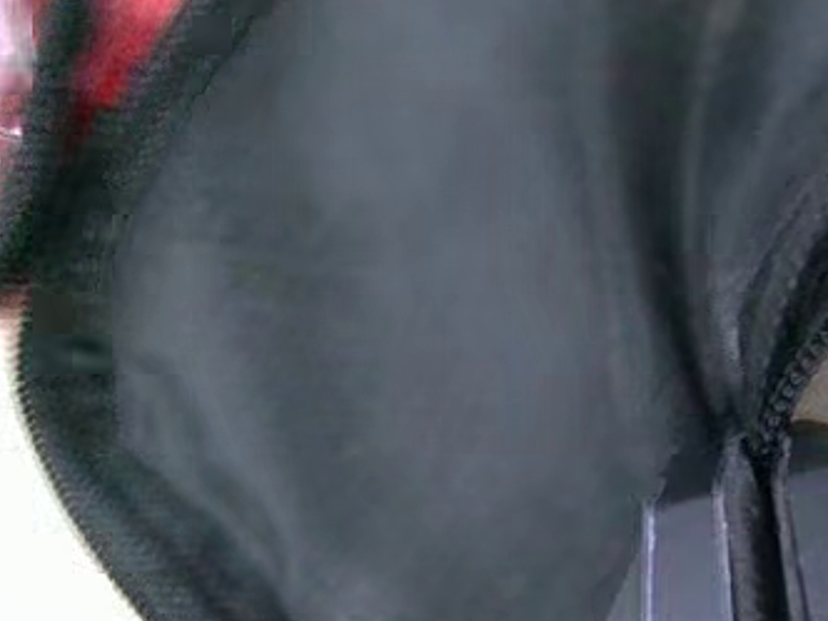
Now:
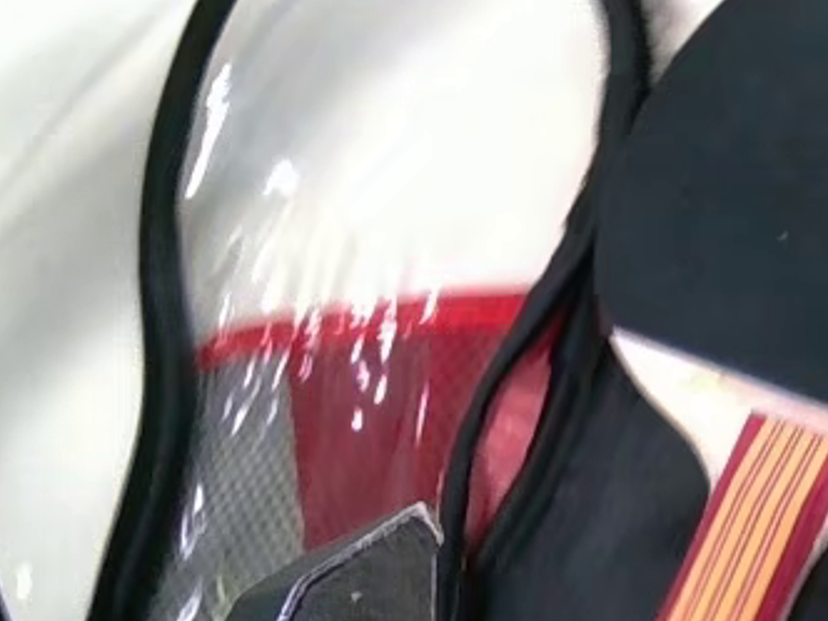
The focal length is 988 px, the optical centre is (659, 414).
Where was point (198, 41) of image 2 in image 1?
out of view
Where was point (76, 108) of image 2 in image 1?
out of view
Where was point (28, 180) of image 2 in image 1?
out of view
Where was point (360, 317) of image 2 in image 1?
out of view
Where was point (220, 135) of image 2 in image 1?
out of view
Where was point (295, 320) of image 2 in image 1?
out of view
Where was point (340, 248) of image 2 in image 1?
out of view
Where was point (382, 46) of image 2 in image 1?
out of view
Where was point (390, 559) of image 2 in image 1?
on the gripper
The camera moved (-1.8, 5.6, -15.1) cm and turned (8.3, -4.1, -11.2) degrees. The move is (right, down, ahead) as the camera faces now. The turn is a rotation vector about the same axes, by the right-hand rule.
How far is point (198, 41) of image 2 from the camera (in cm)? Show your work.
Same point in image 1: out of view, so can't triangulate
Depth ≈ 32.8 cm
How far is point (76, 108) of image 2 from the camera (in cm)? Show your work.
Same point in image 1: out of view, so can't triangulate
Depth ≈ 33.5 cm
